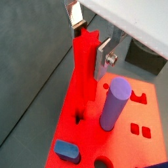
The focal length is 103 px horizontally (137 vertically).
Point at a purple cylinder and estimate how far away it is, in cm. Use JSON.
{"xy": [114, 103], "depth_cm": 15.6}
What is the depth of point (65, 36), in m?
0.404
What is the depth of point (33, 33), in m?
0.320
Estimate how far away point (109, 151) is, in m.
0.207
